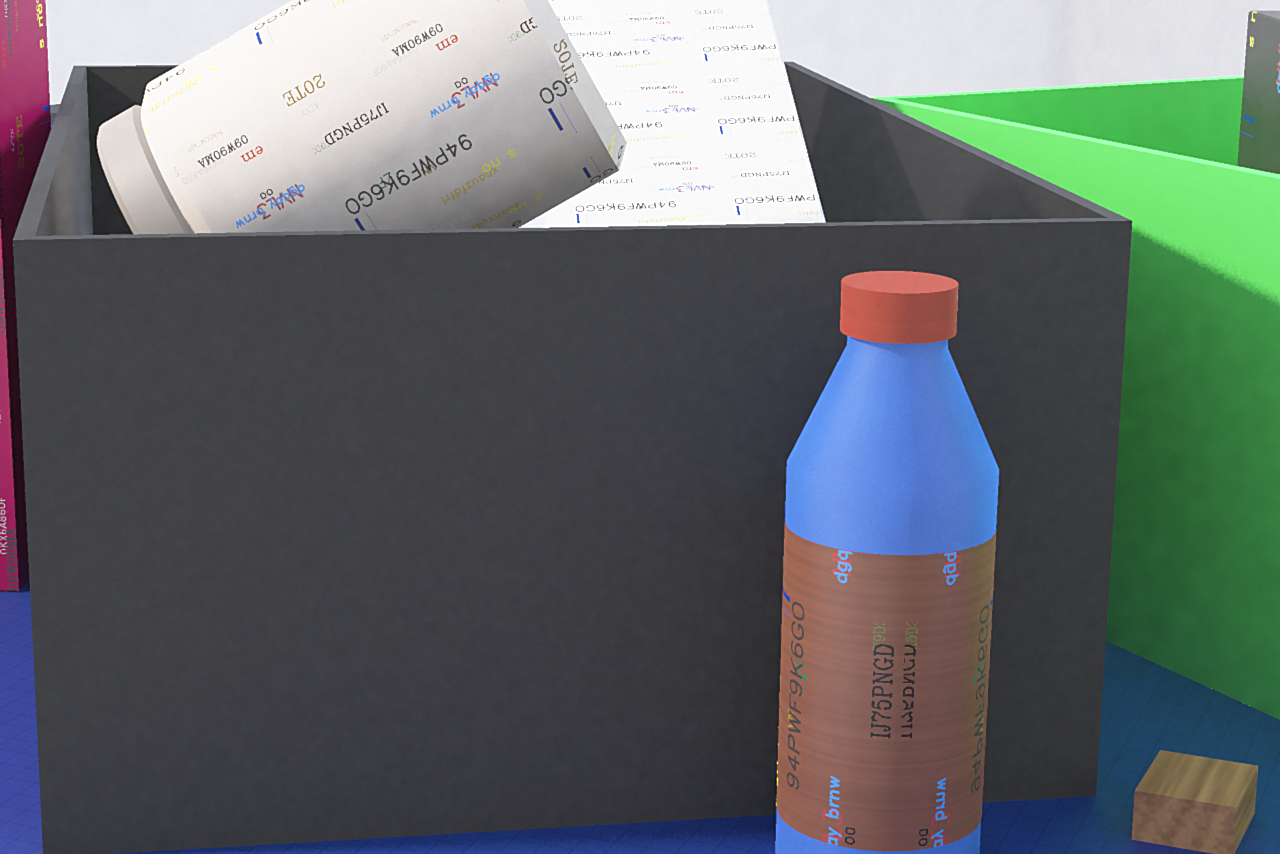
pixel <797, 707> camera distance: 66 cm
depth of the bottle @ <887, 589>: 64 cm
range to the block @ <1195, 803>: 70 cm
